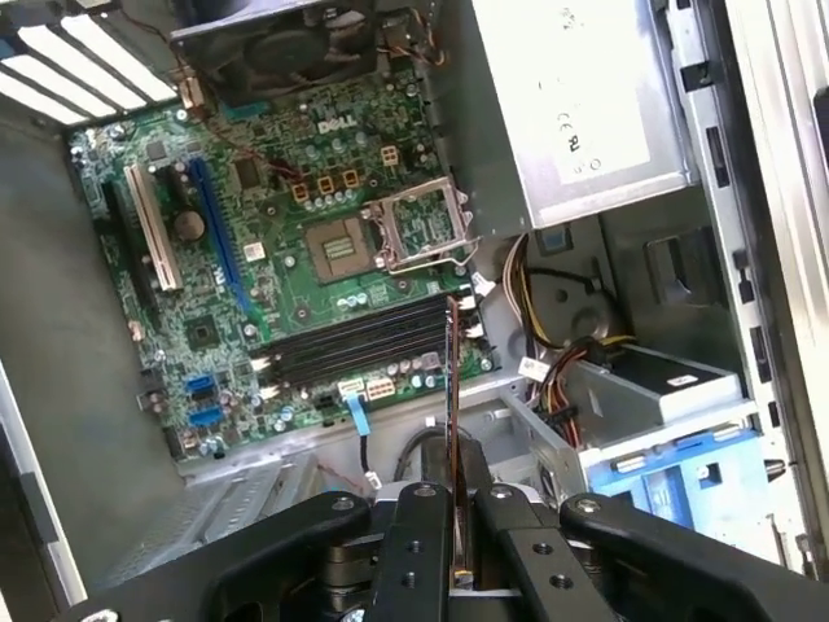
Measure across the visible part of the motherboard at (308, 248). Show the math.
Physical size ≈ 24.9 cm
Edges: (122, 301), (462, 206)
Apparent size = √((462 - 122)² + (301 - 206)²) = 353 px
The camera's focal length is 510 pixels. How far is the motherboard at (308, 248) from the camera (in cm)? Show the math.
Distance = focal length · physical size / apparent size = 510 · 24.9 / 353 = 36.0 cm
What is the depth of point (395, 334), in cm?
36.9
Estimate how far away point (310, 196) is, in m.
0.363
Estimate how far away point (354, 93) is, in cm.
35.9
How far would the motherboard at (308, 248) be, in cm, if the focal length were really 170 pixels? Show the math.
Distance = focal length · physical size / apparent size = 170 · 24.9 / 353 = 12.0 cm
